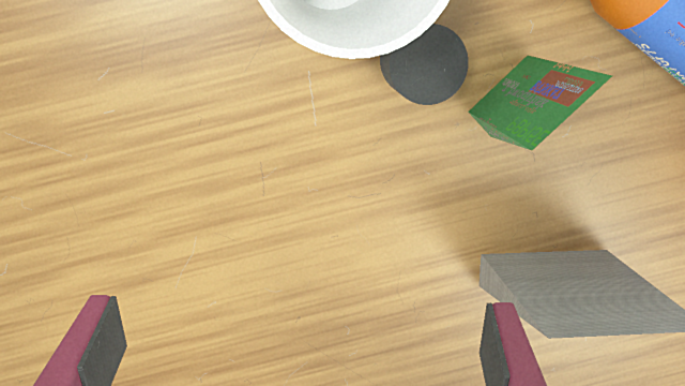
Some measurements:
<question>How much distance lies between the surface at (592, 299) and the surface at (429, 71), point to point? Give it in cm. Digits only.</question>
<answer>13.3</answer>
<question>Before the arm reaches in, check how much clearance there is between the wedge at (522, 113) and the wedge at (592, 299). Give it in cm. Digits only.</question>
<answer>6.6</answer>
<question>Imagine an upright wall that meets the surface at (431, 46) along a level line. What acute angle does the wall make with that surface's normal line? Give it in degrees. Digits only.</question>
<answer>0</answer>
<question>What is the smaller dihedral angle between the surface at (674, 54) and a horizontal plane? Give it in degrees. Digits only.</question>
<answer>57</answer>
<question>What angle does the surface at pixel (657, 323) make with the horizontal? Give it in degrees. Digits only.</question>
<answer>90</answer>
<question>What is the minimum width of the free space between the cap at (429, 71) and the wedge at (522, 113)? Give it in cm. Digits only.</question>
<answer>2.0</answer>
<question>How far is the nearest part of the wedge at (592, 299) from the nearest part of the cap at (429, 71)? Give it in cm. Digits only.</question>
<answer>9.6</answer>
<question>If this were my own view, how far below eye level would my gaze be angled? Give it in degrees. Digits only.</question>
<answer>73</answer>
